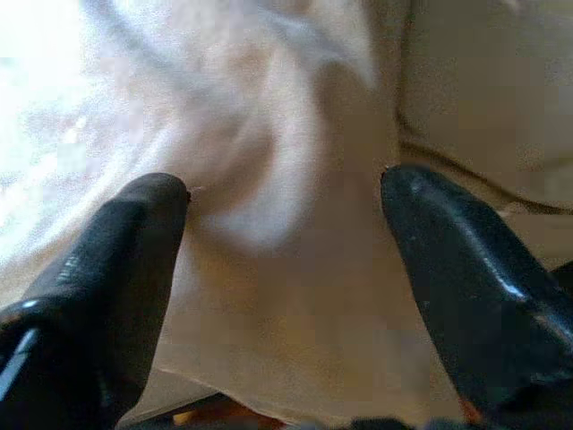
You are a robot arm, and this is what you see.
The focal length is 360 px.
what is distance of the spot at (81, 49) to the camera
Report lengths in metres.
Close to 0.105 m.
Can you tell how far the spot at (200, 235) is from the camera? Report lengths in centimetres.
The depth is 10.0 cm.
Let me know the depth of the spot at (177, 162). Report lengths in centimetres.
10.1 cm.
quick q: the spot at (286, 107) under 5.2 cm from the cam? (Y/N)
N
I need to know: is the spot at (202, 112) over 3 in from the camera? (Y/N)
Y
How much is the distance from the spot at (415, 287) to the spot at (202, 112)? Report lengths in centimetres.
roughly 7.3 cm
